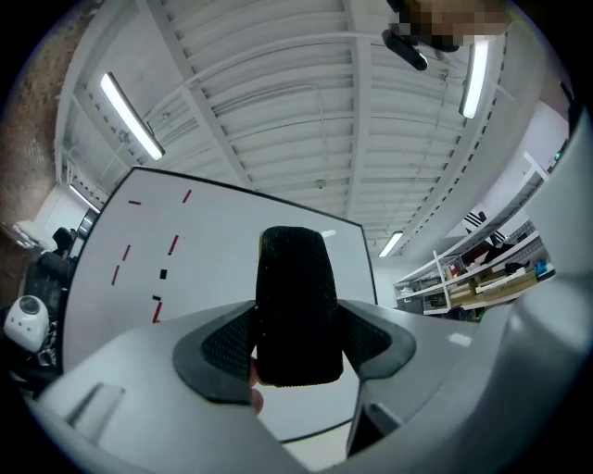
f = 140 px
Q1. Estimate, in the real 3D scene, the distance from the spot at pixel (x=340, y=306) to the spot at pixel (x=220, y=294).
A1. 0.362 metres

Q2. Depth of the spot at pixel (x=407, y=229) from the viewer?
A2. The depth is 2.797 metres.

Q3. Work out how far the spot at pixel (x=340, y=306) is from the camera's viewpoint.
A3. That's 0.099 metres.

